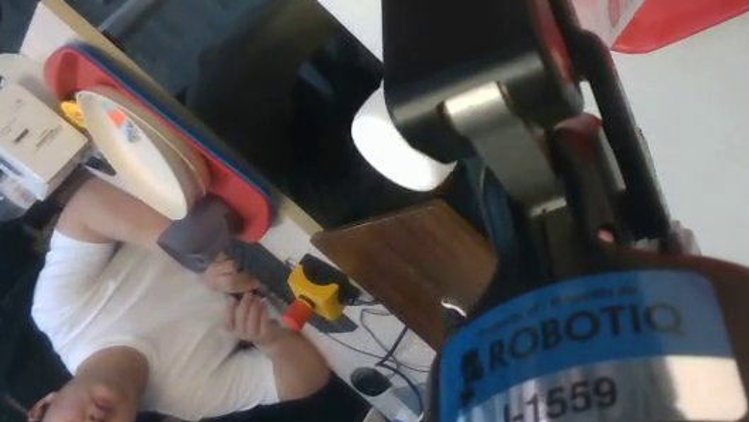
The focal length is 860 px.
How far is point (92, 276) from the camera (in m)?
1.696
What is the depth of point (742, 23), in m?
0.451
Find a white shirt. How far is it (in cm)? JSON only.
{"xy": [105, 296], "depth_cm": 170.5}
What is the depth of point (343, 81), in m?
1.741
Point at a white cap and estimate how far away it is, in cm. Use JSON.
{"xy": [378, 140], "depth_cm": 24.8}
